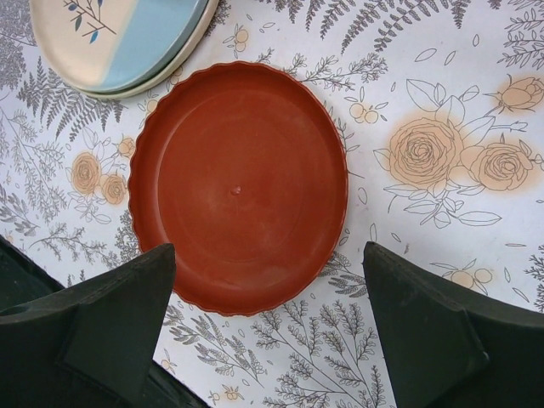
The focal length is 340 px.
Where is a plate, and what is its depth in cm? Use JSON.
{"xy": [239, 180], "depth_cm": 24.5}
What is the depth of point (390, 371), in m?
0.115
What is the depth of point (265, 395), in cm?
24.0
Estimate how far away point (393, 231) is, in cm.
20.4
